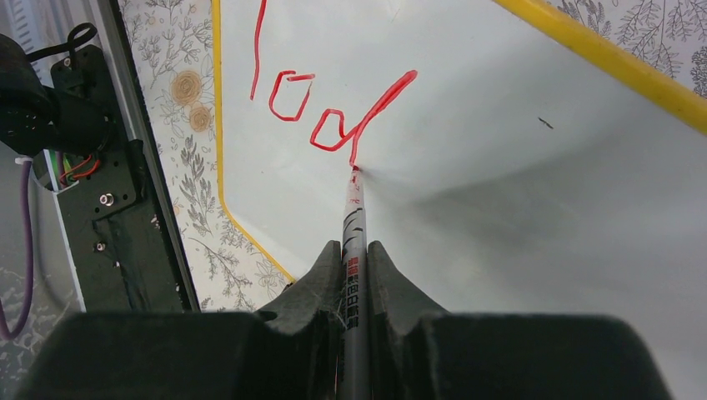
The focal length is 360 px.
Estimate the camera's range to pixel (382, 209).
8.0 inches
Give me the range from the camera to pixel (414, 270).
8.4 inches
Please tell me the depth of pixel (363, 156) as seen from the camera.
7.5 inches
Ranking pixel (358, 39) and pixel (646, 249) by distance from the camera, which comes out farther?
Pixel (358, 39)
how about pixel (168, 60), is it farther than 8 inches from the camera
Yes
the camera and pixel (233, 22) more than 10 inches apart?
No
